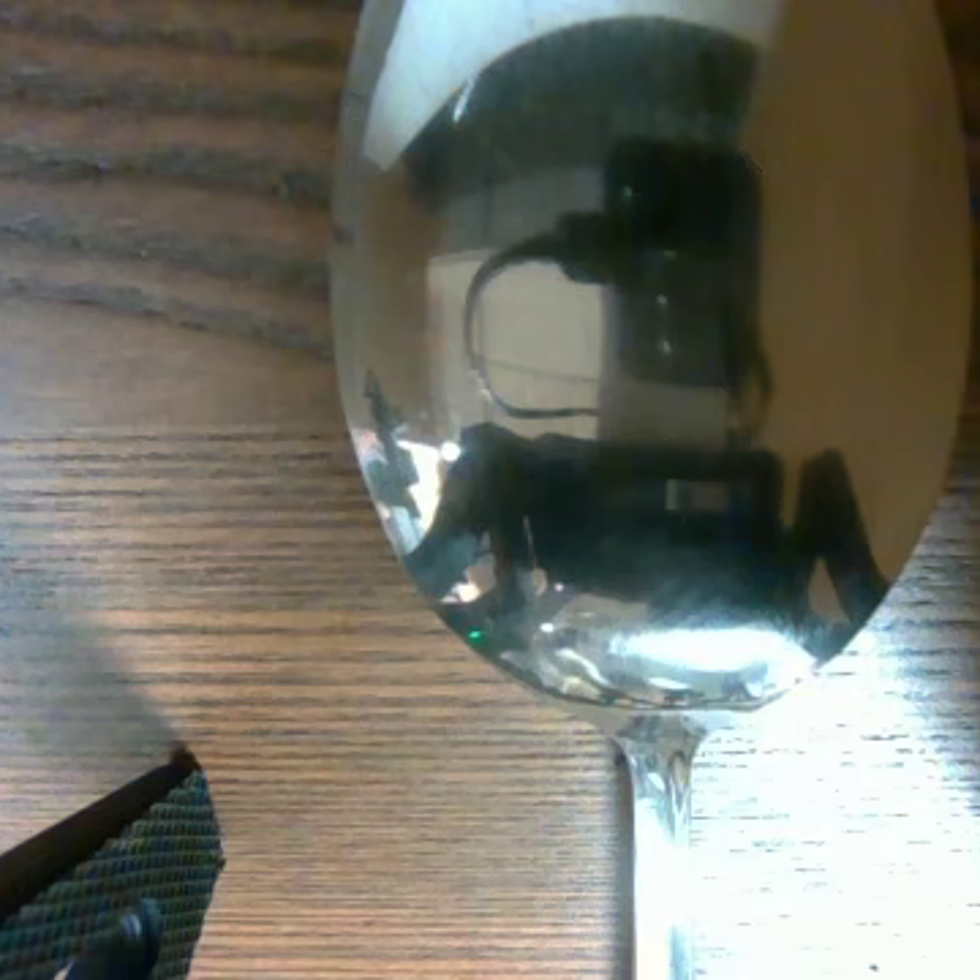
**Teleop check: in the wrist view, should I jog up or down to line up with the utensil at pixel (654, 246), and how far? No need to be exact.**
6 centimetres up

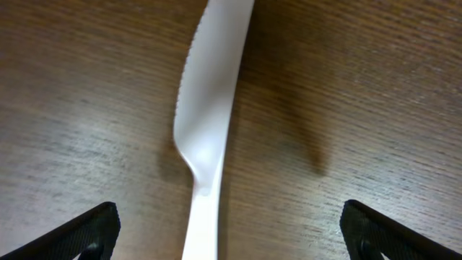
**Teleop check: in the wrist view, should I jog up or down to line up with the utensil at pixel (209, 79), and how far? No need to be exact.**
5 centimetres up

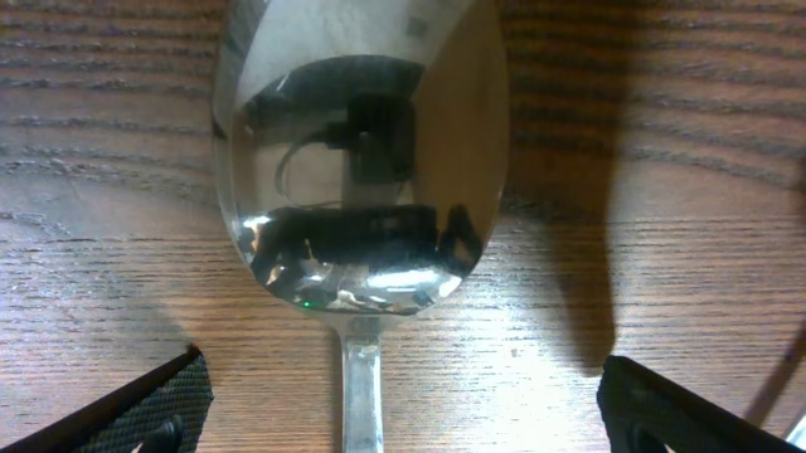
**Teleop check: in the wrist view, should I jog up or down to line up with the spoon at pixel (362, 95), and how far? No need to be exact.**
6 centimetres up

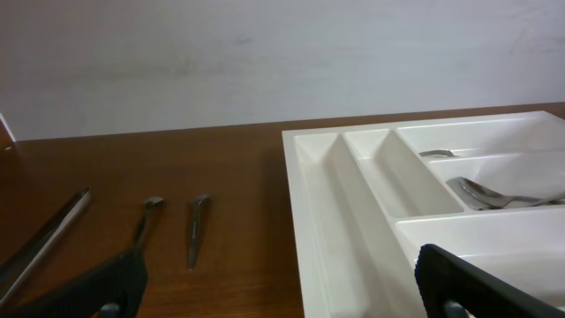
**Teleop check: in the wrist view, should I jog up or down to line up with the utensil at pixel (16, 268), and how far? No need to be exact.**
17 centimetres down

